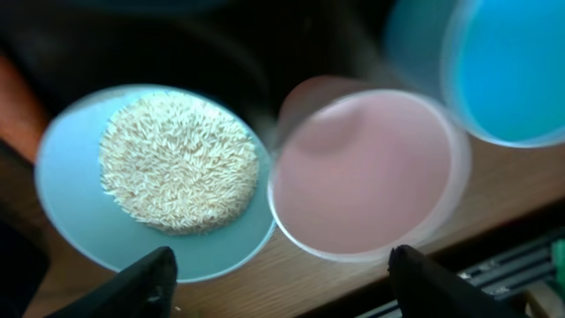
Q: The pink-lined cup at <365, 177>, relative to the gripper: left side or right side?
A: Right.
